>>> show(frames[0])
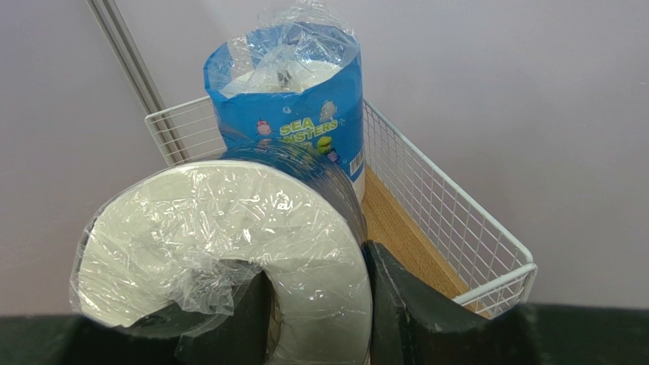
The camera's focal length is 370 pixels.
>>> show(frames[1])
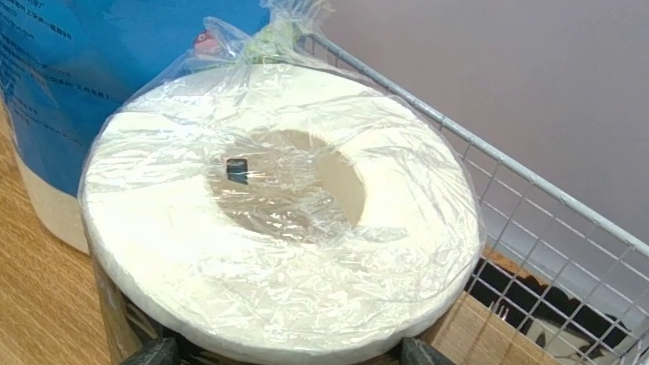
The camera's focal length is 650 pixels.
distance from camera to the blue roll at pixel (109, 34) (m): 0.172
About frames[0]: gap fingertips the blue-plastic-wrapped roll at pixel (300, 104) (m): 0.112
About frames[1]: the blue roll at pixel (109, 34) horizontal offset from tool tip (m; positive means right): -0.048
